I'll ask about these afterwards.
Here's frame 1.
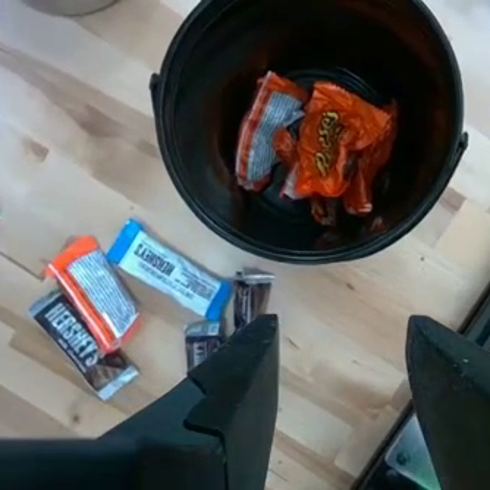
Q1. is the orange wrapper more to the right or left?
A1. left

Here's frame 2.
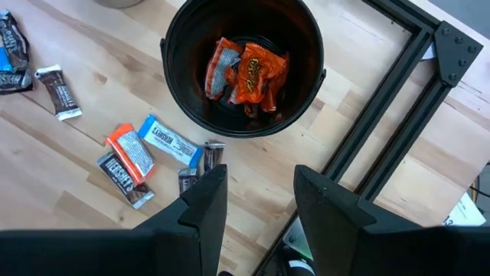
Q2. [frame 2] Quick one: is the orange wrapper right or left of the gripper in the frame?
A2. left

